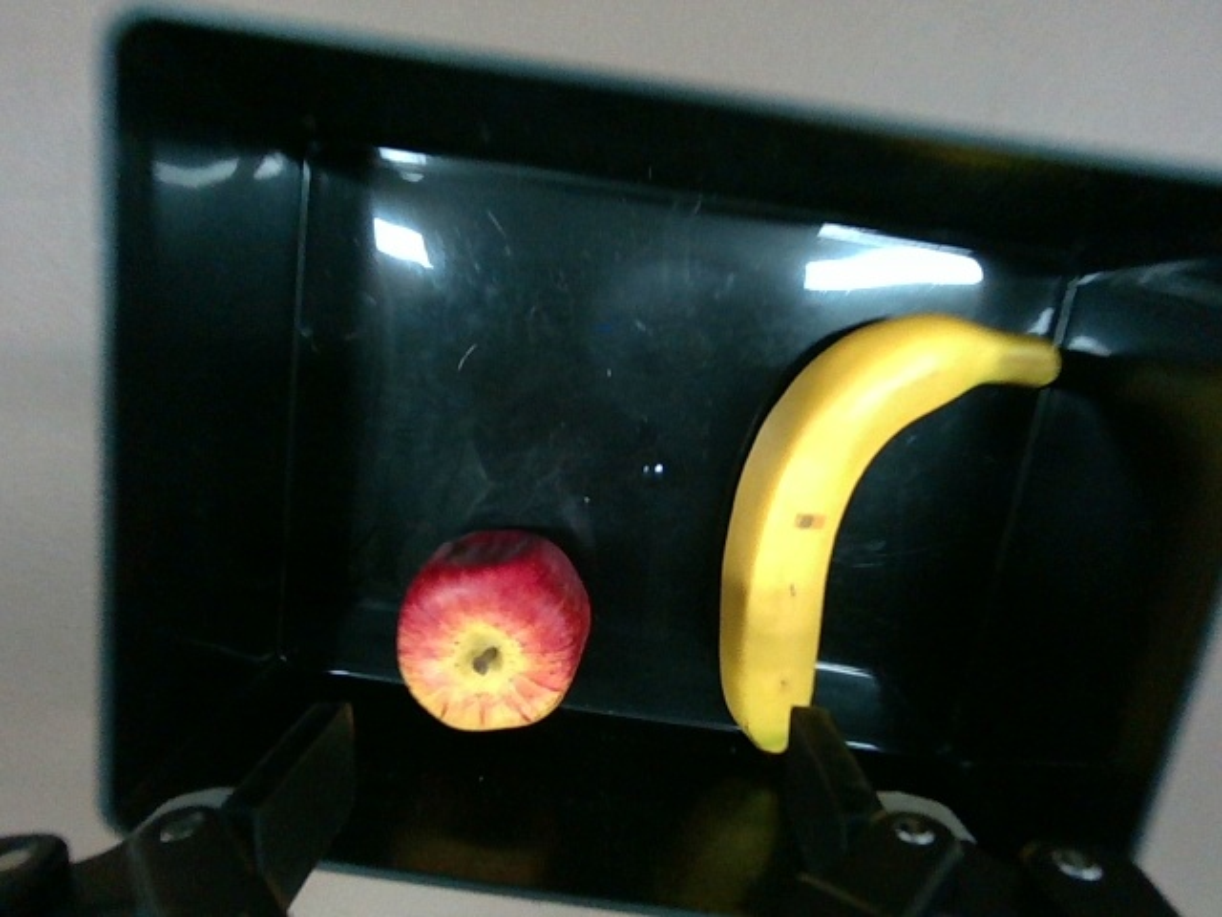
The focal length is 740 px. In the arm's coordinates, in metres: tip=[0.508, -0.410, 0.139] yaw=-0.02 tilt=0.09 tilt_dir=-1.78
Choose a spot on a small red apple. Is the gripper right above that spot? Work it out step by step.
Small red apple: at (493, 616)
Going straight down, the gripper lands at: (598, 553)
Error right in the picture ≈ -0.033 m
Error up in the picture ≈ -0.003 m
Picture right, in the arm's axes = (cos(yaw), sin(yaw)) = (cos(-0.02), sin(-0.02)) = (1.000, -0.020)
Picture up, in the arm's axes = (-sin(yaw), cos(yaw)) = (0.020, 1.000)
Move = error right × picture right + error up × picture up = -0.033 × (1.000, -0.020) + (-0.003) × (0.020, 1.000) = (-0.033, -0.002) m
Target = tip + move = (0.508, -0.410) + (-0.033, -0.002) = (0.475, -0.412) m
Length of the move = √((-0.033)² + (-0.002)²) = 0.033 m
Lined up (within 0.02 m)? 0.033 ≥ 0.02, so no
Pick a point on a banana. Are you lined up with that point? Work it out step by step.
Banana: at (892, 371)
Going straight down, the gripper lands at: (598, 553)
Error right in the picture ≈ 0.104 m
Error up in the picture ≈ 0.075 m
Picture right, in the arm's axes = (cos(yaw), sin(yaw)) = (cos(-0.02), sin(-0.02)) = (1.000, -0.020)
Picture up, in the arm's axes = (-sin(yaw), cos(yaw)) = (0.020, 1.000)
Move = error right × picture right + error up × picture up = 0.104 × (1.000, -0.020) + 0.075 × (0.020, 1.000) = (0.105, 0.073) m
Target = tip + move = (0.508, -0.410) + (0.105, 0.073) = (0.613, -0.337) m
Length of the move = √(0.105² + 0.073²) = 0.128 m
Lined up (within 0.02 m)? 0.128 ≥ 0.02, so no
